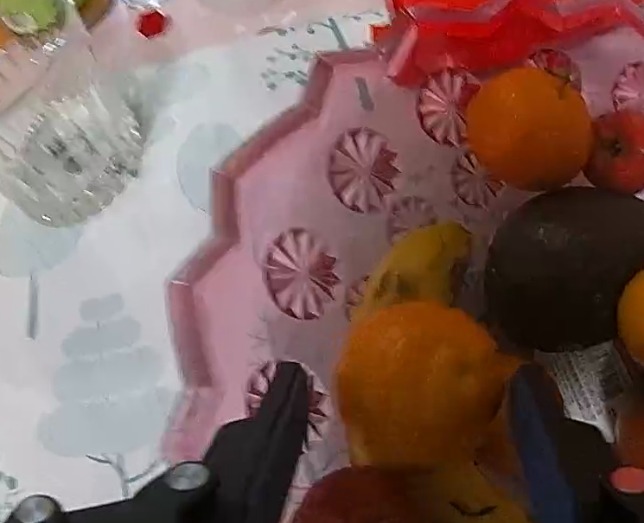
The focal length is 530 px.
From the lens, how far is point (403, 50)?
0.586 feet

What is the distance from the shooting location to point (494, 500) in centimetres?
13.5

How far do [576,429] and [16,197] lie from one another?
237 millimetres

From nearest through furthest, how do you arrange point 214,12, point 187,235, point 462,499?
point 462,499 < point 187,235 < point 214,12

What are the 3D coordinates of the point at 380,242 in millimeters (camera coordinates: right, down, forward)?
(21, -7, 188)

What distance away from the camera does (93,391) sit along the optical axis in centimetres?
21.1

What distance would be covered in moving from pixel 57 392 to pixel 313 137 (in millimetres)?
158

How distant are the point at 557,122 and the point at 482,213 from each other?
52 mm

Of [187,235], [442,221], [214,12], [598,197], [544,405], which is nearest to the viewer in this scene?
[544,405]

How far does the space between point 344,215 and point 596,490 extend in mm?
128

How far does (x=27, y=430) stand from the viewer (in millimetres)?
207

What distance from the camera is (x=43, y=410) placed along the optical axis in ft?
0.69

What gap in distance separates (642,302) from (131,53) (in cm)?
28.9

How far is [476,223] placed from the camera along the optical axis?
0.654 ft

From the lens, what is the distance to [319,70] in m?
0.17

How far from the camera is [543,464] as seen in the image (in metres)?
0.08

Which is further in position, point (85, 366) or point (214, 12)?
point (214, 12)

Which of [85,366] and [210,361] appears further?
[85,366]

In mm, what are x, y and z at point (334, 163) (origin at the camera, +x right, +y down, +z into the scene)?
(4, -33, 179)

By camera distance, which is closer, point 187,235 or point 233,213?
point 233,213

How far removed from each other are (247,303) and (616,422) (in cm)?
13.0

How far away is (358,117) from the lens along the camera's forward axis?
0.18 meters

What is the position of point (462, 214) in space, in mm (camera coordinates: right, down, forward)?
(54, -18, 199)
